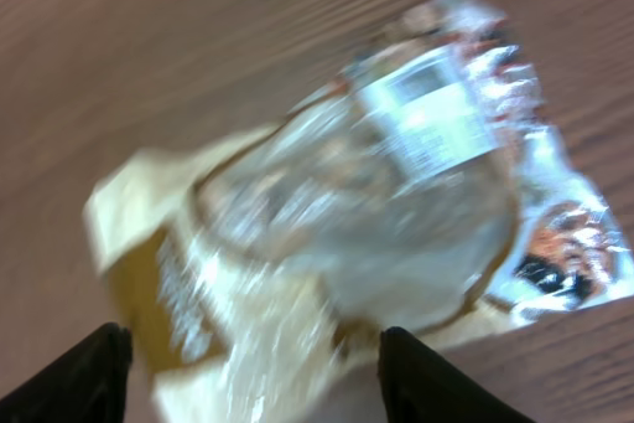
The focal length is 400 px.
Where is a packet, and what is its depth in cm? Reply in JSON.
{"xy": [396, 210], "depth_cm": 17.7}
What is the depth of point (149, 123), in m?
0.23
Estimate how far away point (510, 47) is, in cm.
19.4
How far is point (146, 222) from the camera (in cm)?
22.0
